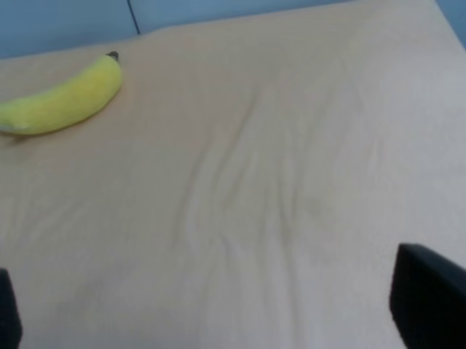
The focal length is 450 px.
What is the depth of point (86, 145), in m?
0.522
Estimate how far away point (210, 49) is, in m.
0.600
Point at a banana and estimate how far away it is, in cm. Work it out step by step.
Pixel: (61, 102)
Edge pixels: (56, 87), (73, 124)
Apparent size = √((73 - 56)² + (124 - 87)²) = 41 px
Actual size ≈ 4.6 cm
Distance = focal length × actual size / apparent size = 450 × 4.6 / 41 = 50.5 cm
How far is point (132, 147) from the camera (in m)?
0.511
